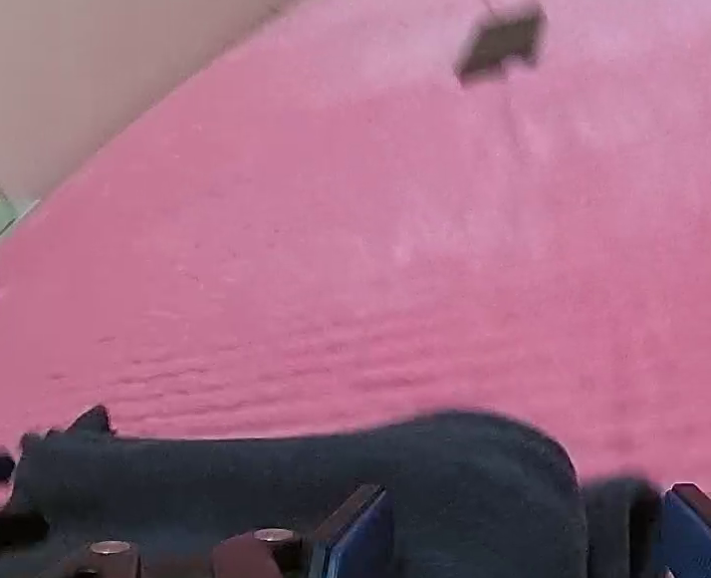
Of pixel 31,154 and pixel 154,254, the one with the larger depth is pixel 31,154.
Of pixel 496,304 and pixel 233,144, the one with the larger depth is pixel 233,144.
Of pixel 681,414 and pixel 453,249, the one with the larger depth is pixel 453,249.
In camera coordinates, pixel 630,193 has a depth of 37.0 cm.
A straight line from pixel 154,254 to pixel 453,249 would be 31.0 cm long.
